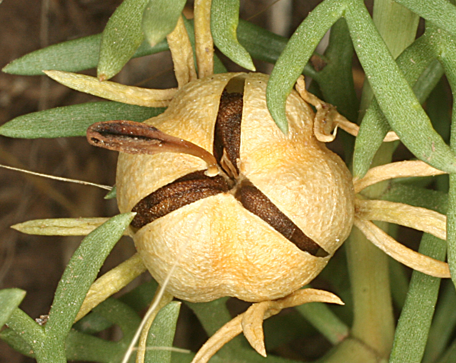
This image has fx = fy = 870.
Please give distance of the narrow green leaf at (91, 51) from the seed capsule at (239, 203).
1.4 cm
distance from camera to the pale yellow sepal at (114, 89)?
3.9 cm
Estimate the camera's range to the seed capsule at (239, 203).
3.4 cm
